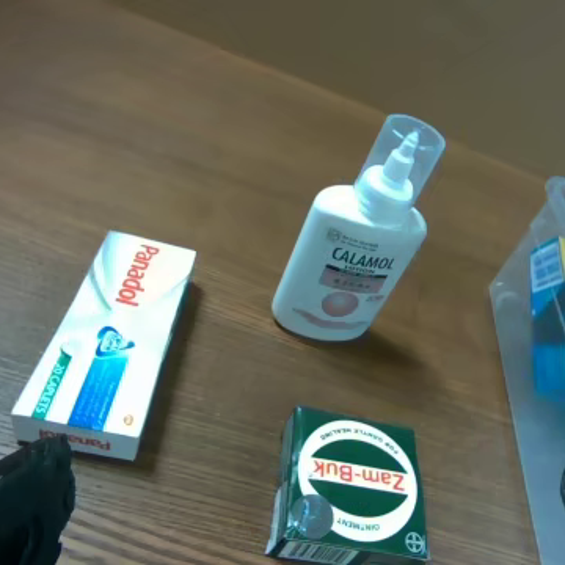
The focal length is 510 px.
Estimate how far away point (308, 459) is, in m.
0.227
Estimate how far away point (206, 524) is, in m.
0.218
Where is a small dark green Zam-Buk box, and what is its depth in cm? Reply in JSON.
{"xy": [349, 504], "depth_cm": 21.8}
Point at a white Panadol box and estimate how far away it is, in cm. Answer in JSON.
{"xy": [85, 400], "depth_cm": 21.3}
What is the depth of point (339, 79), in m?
0.578
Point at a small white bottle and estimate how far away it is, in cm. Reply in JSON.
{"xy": [363, 233], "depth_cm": 25.1}
